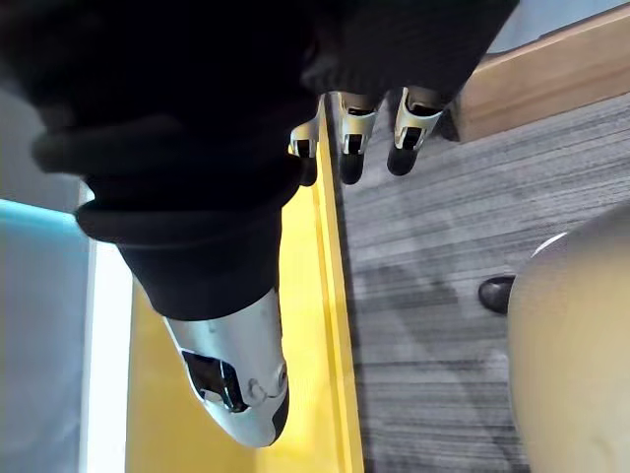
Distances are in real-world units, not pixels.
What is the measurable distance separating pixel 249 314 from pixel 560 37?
0.550m

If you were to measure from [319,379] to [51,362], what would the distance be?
73.6 centimetres

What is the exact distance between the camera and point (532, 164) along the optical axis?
544 mm

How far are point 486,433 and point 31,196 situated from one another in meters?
1.119

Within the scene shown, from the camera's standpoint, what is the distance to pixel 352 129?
0.156 m

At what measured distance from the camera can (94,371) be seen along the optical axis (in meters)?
0.796

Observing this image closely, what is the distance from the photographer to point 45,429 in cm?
71.1

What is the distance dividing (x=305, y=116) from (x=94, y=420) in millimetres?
1009

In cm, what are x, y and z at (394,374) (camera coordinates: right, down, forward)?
(16.8, 24.7, 58.1)

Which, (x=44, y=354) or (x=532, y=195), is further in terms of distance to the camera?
(x=44, y=354)

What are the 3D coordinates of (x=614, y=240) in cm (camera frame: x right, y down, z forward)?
(9.7, -0.2, 9.3)

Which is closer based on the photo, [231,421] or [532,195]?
[231,421]

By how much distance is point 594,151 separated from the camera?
506 mm

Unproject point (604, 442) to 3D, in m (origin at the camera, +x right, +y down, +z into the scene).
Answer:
(0.090, 0.059, 0.088)

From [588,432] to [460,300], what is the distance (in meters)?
0.506

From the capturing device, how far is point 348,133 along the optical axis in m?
0.159

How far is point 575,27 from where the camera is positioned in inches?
14.68

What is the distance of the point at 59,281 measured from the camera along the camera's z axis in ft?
2.575

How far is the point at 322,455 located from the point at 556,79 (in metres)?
0.649

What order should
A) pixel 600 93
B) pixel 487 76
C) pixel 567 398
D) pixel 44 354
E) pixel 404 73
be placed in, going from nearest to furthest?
pixel 404 73
pixel 567 398
pixel 487 76
pixel 600 93
pixel 44 354

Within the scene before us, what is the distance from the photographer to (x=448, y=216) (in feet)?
1.936

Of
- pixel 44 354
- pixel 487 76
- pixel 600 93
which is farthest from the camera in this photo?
pixel 44 354

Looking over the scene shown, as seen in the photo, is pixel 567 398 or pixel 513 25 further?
pixel 513 25
